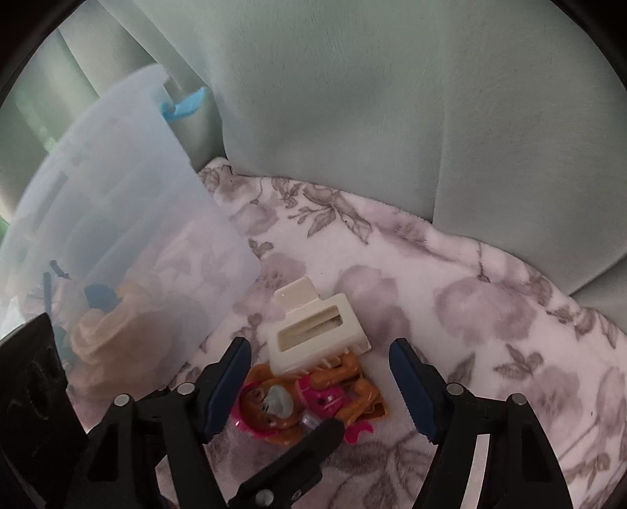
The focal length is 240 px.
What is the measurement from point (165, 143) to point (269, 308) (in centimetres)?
12.6

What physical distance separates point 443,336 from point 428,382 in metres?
0.055

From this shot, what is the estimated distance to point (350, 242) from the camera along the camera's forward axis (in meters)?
0.173

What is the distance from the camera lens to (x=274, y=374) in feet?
0.386

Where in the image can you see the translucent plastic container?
(117, 243)

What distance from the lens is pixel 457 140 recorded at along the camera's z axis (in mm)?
72

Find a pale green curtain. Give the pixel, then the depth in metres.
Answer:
[352, 98], 0.101 metres

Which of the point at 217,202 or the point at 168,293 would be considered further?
the point at 217,202

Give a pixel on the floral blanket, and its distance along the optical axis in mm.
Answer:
[470, 313], 121 mm

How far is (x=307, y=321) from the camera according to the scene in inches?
5.19

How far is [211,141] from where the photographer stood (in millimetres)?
268

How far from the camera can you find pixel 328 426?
8.8 cm

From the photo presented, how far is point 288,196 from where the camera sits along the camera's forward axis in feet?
0.729

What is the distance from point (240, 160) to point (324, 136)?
0.436ft

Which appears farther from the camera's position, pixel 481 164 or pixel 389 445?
pixel 389 445

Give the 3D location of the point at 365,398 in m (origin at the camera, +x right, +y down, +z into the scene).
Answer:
(0.024, 0.057, 0.103)

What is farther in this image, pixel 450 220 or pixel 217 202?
pixel 217 202

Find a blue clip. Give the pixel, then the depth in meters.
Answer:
[188,104], 0.115 meters

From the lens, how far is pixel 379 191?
16.0 centimetres

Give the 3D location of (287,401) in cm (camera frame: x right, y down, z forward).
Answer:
(-1.3, 6.0, 10.7)

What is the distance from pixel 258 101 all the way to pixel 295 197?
10.2cm
